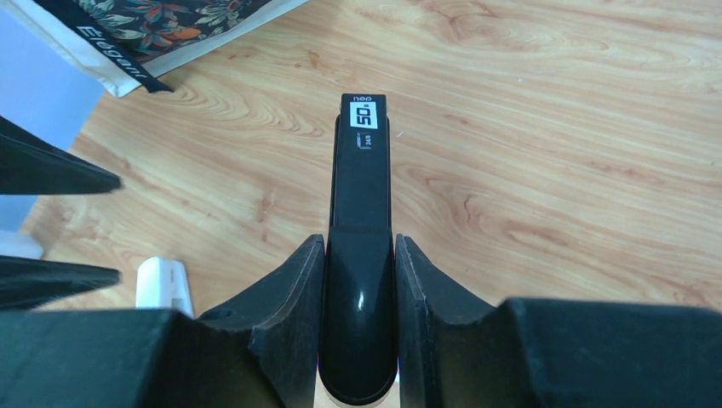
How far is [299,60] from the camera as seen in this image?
42.8 cm

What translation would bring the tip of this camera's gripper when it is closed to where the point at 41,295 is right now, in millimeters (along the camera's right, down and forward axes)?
(-140, 25, 17)

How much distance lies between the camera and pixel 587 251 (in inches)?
11.64

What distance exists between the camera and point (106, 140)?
0.478 m

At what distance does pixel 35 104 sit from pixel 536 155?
63.1 cm

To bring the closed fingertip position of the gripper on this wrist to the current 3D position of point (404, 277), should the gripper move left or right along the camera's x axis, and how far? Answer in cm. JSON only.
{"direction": "right", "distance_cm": 1.9}

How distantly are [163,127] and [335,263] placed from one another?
1.361ft

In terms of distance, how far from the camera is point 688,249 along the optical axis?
0.911ft

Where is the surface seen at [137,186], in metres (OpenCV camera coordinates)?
(-0.268, -0.019, 0.443)

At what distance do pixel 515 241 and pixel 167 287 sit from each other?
328 mm

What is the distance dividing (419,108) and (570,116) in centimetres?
13.7

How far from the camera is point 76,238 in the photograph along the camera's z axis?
44.7 cm

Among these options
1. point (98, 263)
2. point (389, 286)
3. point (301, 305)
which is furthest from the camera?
point (98, 263)

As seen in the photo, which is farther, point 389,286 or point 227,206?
point 227,206

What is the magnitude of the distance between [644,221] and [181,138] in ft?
1.575

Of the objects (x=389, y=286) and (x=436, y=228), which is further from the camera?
(x=436, y=228)

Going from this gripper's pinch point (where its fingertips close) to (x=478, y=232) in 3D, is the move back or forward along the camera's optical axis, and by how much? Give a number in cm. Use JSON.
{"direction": "forward", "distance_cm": 17.3}

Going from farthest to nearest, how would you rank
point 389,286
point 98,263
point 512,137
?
point 98,263 → point 512,137 → point 389,286

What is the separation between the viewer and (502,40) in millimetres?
366

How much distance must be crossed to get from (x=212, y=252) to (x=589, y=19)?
1.460ft

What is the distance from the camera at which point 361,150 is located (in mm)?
167

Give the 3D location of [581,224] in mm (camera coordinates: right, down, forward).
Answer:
(187, 19, 302)

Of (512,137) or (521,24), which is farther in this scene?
(521,24)

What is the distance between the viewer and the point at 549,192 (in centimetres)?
31.6

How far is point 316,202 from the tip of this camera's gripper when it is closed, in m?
0.227

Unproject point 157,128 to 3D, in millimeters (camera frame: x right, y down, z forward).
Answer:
(-252, -93, 459)

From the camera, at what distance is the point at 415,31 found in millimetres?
396
